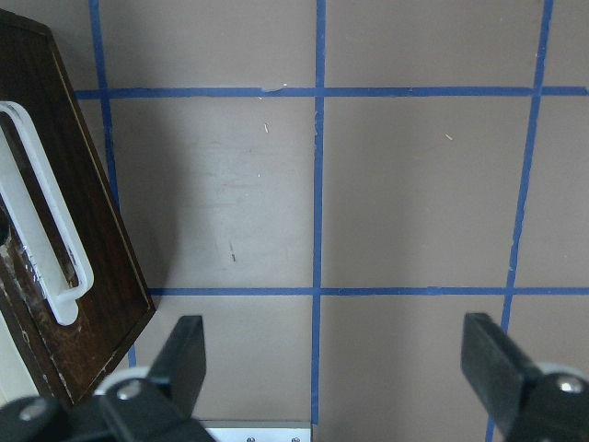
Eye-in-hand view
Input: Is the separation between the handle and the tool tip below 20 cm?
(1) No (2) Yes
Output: (1)
